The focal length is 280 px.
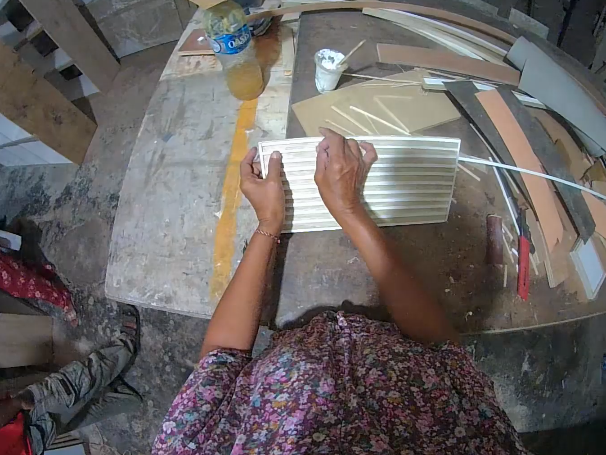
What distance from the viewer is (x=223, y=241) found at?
1.845 feet

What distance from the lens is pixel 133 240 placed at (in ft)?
1.89

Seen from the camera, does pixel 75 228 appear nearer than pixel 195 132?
No

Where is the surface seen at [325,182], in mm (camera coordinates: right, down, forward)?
(31, -62, 379)

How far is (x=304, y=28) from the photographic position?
0.66 metres

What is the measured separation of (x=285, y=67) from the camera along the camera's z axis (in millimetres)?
668

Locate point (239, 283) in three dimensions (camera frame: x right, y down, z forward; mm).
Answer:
(-88, 77, 372)

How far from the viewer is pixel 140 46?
6.425ft

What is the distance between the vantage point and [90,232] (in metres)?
1.54

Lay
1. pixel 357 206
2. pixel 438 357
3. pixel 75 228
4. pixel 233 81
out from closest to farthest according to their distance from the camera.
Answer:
pixel 438 357
pixel 357 206
pixel 233 81
pixel 75 228

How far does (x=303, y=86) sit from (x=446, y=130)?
0.35 metres

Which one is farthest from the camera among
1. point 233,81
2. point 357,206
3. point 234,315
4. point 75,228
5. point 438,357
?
point 75,228

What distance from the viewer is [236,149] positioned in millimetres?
617

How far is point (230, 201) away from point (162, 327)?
1.16 m

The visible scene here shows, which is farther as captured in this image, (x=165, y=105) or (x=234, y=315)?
(x=165, y=105)

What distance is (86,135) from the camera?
1623mm

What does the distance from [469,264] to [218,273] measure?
1.677ft

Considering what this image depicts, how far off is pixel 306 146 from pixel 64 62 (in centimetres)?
240.2

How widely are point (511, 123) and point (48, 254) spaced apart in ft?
9.36

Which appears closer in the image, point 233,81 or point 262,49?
point 233,81

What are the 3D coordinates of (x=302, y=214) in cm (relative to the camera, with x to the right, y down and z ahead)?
(-0.1, -2.2, 48.1)

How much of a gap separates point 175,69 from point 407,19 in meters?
0.75

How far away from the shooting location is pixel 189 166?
614 millimetres
